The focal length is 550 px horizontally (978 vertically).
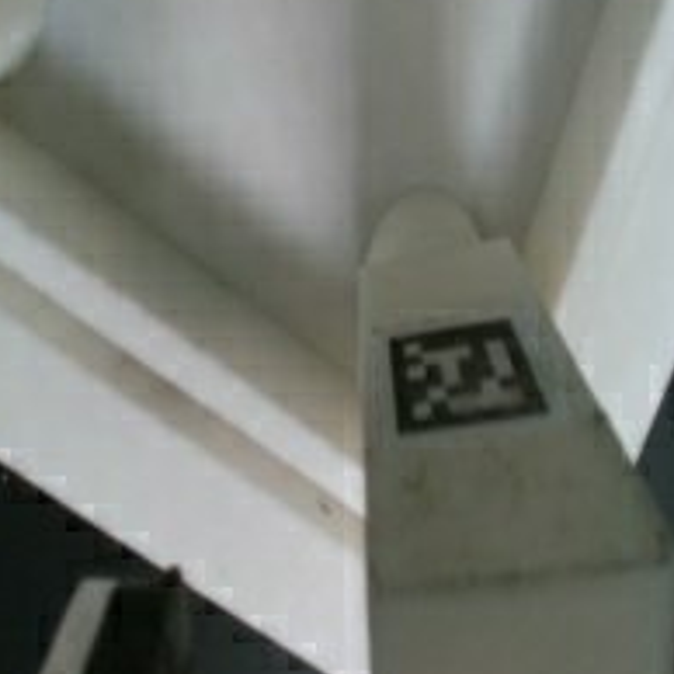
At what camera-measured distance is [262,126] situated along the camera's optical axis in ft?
0.43

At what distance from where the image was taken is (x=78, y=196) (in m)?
0.13

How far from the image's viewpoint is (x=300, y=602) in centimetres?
12.8

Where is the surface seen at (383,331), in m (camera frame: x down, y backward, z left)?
(0.000, -0.080, -0.007)

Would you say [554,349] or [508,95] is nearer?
[554,349]

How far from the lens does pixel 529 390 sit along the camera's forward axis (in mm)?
65

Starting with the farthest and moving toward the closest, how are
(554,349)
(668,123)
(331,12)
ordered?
(331,12), (668,123), (554,349)

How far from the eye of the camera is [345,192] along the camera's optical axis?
13.2cm

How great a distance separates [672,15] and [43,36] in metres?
0.13

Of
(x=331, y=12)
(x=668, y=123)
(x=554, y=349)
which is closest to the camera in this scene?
(x=554, y=349)

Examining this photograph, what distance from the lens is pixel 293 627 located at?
129 millimetres

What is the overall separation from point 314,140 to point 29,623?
118 mm

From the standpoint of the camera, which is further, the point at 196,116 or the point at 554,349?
the point at 196,116

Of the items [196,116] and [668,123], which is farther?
[196,116]

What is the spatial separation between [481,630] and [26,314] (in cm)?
10.0

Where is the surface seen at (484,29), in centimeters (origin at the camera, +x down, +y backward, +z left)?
(-4.0, -12.5, -3.4)

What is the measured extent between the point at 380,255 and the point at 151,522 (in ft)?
0.20

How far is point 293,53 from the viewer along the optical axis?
0.13 meters

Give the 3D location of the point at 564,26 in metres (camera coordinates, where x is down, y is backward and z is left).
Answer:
(-0.040, -0.124, -0.052)

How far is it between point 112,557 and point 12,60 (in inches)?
3.12

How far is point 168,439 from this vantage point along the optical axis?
0.12m

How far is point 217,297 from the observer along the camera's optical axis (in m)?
0.13
